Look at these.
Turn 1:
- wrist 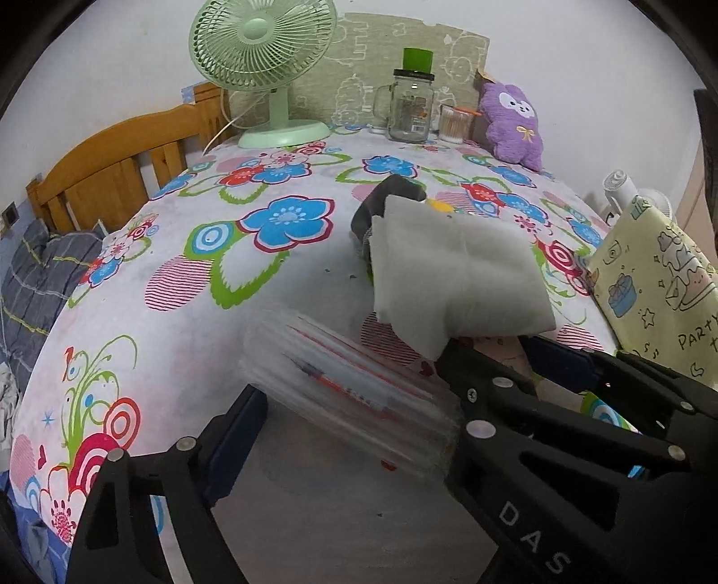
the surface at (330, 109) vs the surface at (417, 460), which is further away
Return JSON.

{"result": "surface at (330, 109)"}

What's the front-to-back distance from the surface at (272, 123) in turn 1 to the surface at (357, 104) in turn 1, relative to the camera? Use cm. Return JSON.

{"result_cm": 7.9}

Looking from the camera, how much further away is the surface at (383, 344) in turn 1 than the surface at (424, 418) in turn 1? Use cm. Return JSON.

{"result_cm": 3.4}

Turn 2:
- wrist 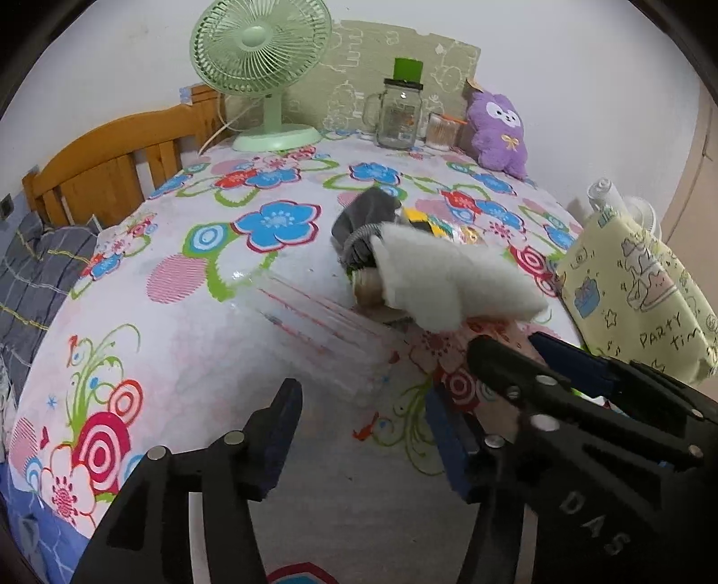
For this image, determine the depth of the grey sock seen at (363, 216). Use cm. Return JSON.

{"result_cm": 17.5}

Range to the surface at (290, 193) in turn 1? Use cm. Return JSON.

{"result_cm": 25.1}

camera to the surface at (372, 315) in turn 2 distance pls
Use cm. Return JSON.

{"result_cm": 17.6}

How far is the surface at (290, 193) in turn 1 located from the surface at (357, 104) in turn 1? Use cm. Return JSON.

{"result_cm": 39.9}

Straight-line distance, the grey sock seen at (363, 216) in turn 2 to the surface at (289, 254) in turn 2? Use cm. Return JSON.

{"result_cm": 6.9}

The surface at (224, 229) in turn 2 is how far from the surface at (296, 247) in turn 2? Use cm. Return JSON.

{"result_cm": 7.9}

